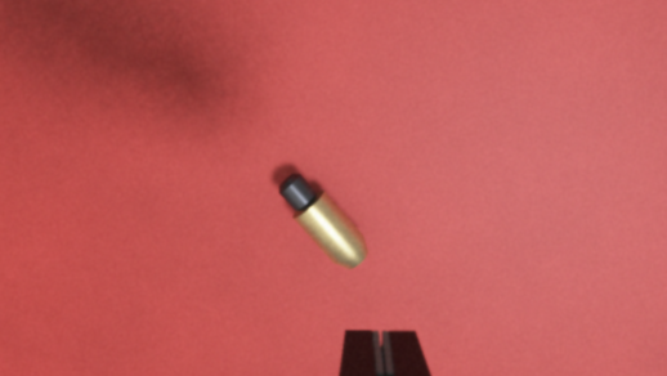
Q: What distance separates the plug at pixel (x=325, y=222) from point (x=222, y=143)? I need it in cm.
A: 5.7 centimetres
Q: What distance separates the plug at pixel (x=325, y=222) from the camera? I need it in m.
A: 0.297 metres
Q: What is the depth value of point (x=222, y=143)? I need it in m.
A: 0.306 metres
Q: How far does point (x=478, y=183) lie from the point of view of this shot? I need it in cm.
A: 31.0 centimetres
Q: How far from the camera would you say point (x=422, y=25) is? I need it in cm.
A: 29.2 centimetres
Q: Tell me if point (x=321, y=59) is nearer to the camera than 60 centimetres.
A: yes
